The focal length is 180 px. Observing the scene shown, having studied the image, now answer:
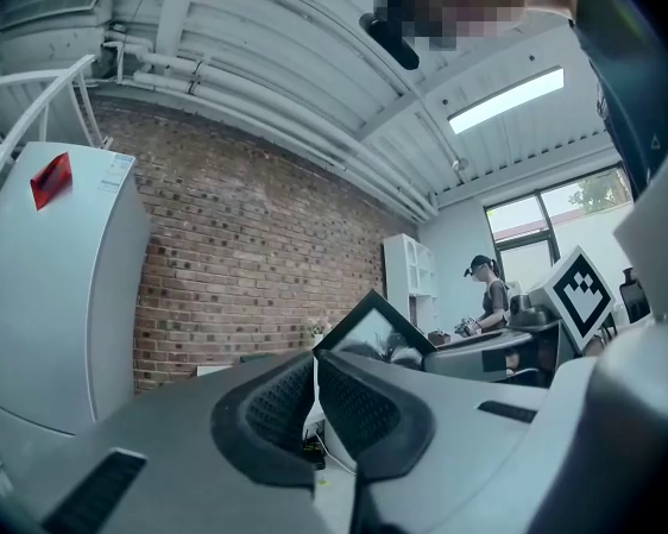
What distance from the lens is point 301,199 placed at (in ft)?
5.100

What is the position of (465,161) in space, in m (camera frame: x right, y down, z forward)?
(1.520, -1.190, 1.653)

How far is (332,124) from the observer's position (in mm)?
1300

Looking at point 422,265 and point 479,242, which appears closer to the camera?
point 422,265

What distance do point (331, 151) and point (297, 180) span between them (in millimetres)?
447

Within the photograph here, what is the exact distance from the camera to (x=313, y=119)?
3.995 ft

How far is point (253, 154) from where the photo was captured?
1.291 metres

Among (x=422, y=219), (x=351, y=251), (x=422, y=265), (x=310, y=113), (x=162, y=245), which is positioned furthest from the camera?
(x=422, y=219)

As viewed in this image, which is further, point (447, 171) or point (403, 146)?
point (447, 171)

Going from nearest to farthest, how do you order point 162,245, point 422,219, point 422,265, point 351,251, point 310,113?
1. point 162,245
2. point 310,113
3. point 351,251
4. point 422,265
5. point 422,219

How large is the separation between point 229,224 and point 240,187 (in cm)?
32.3

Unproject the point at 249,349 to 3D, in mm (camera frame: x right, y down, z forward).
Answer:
(-544, 540, 1035)

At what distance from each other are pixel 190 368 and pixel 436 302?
10.000 feet

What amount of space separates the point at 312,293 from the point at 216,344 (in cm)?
79.6

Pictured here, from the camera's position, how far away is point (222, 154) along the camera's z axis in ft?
3.621

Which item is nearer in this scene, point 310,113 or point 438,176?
point 310,113

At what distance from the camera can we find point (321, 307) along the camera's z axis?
1.495m

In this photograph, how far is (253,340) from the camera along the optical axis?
1068 mm

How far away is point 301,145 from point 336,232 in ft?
2.958

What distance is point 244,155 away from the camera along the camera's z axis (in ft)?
4.033

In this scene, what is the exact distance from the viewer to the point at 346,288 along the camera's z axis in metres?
1.736

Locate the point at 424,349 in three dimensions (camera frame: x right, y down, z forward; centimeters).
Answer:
(8.8, 7.9, 15.7)

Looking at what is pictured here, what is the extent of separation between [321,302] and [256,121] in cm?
161.1
